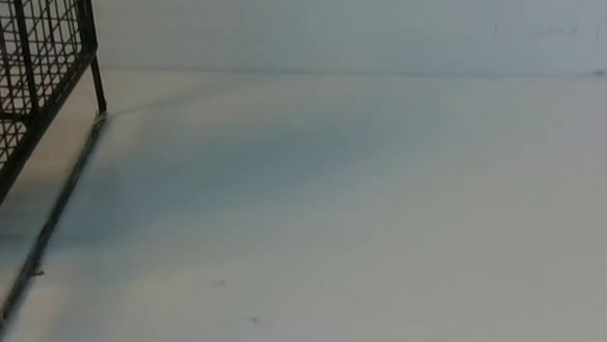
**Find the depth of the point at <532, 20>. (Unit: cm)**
Approx. 56.4 centimetres

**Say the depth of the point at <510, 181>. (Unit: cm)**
Approx. 48.3 centimetres

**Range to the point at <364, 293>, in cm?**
Approx. 40.6 centimetres

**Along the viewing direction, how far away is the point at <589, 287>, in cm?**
Approx. 40.9 centimetres

